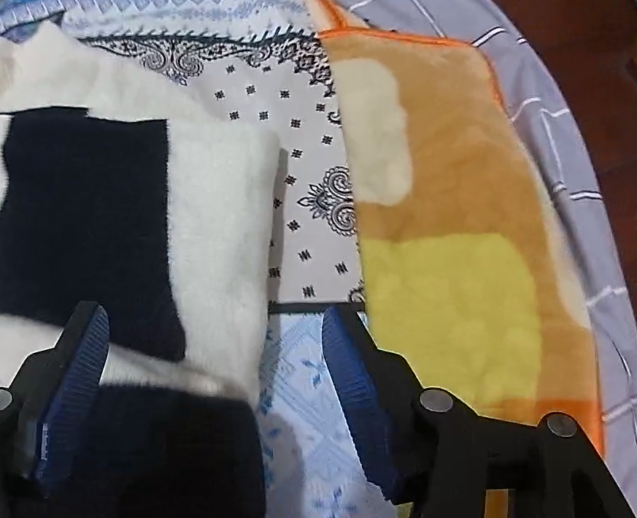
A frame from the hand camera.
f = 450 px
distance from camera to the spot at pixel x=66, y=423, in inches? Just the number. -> 2.9
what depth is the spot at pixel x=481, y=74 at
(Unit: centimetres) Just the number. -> 34.5
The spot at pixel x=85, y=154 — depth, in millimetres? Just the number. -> 219
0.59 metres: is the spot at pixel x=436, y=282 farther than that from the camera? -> nope
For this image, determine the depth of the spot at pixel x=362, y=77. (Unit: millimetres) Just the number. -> 305
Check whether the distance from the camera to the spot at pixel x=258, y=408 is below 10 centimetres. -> nope
